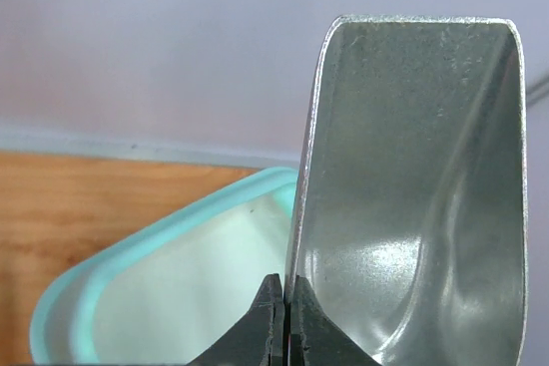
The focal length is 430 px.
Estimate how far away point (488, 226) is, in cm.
13.4
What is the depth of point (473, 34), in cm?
10.5
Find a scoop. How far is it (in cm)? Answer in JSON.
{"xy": [408, 253], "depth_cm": 15.5}
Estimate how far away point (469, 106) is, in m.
0.120
